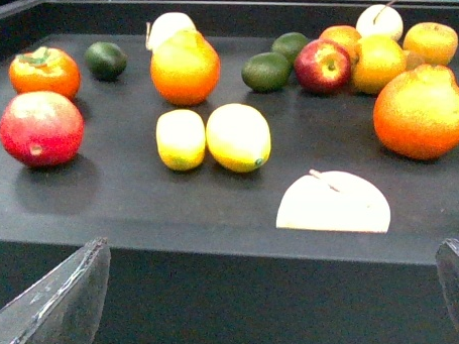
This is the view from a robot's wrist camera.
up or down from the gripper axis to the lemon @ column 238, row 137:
down
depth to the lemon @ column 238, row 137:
15.6 in
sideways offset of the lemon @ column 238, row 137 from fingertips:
left by 0.3 in
